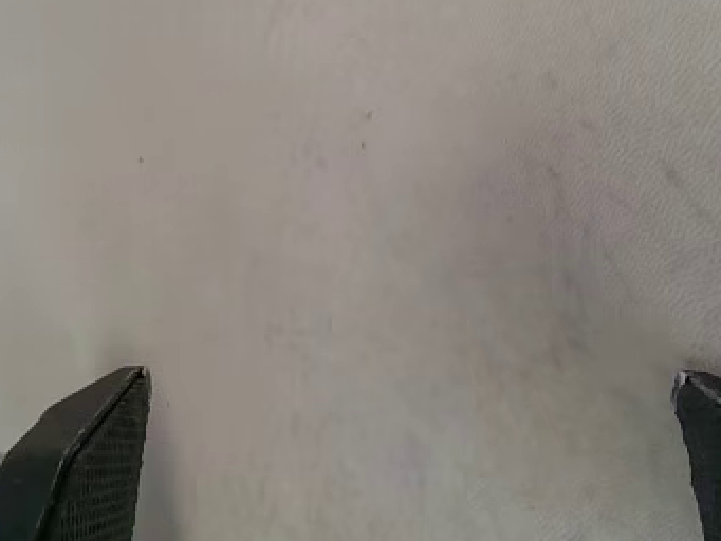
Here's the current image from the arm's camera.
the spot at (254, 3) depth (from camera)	7.7 inches.
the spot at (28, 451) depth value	3.1 inches.
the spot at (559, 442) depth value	4.9 inches.
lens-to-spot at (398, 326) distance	6.1 inches.
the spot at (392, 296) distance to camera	6.1 inches.
